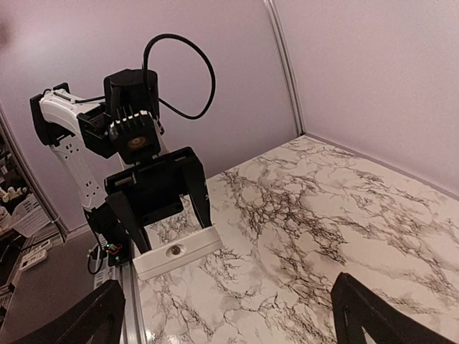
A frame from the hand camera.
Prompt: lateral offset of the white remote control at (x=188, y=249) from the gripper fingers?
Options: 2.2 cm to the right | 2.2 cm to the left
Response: 2.2 cm to the left

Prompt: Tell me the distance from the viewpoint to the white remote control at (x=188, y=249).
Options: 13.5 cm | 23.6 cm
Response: 13.5 cm

